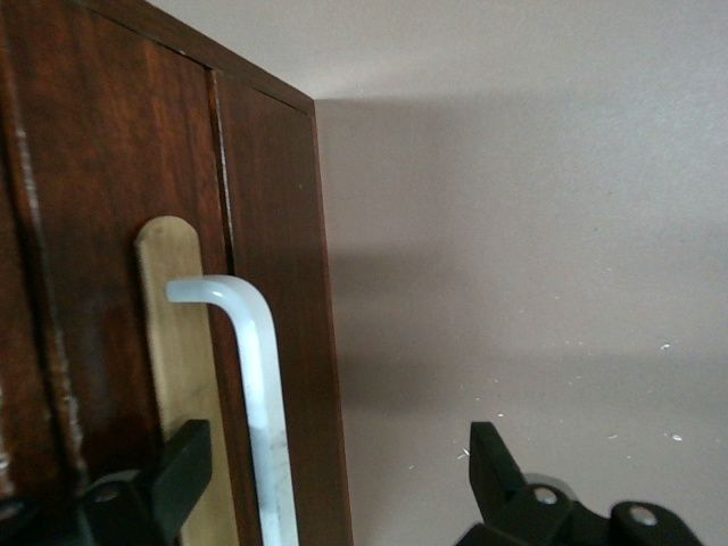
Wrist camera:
I need to know: is pixel column 197, row 89 nearer the camera than the white handle located at column 258, row 399 is? Reply YES or NO.
Answer: NO
How far would I have to move to get from pixel column 99, row 272 to pixel column 514, row 470 in a straight line? Report lengths in millimetres.
Answer: 126
Give the depth of pixel column 664, row 338 relative to the camera. Report lengths in millimetres.
Answer: 245
What is the depth value of the drawer located at column 183, row 377? Report lengths in millimetres.
Answer: 147
